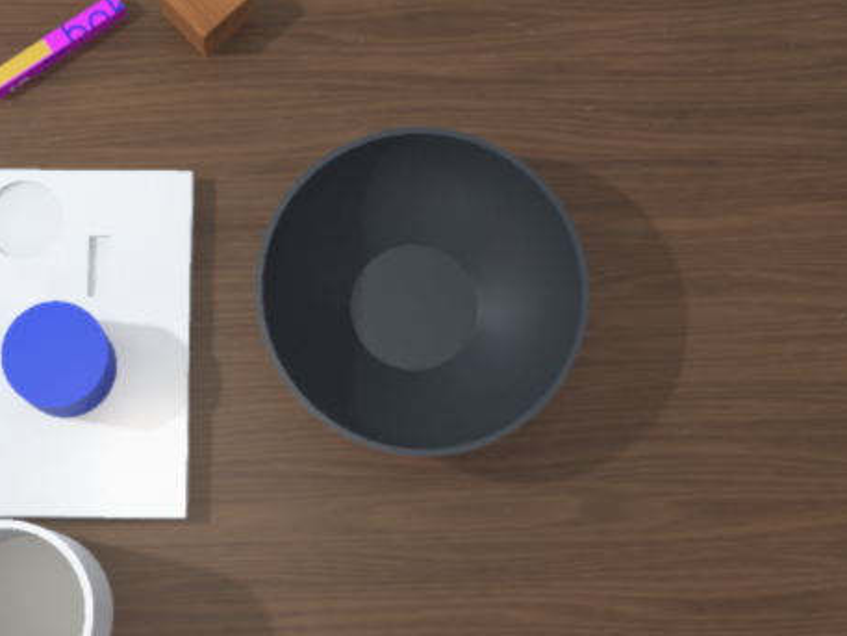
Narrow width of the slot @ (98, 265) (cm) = 1.0 centimetres
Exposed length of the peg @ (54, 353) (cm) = 4.6 centimetres
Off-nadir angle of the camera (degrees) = 10 deg
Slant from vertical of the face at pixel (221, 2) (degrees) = 89 deg
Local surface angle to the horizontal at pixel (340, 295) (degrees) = 36 deg
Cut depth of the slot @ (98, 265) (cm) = 0.4 centimetres
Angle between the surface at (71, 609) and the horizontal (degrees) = 0 deg
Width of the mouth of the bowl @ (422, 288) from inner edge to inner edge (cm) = 14.4 centimetres
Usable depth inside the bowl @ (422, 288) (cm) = 5.2 centimetres
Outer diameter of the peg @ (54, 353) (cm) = 4.8 centimetres
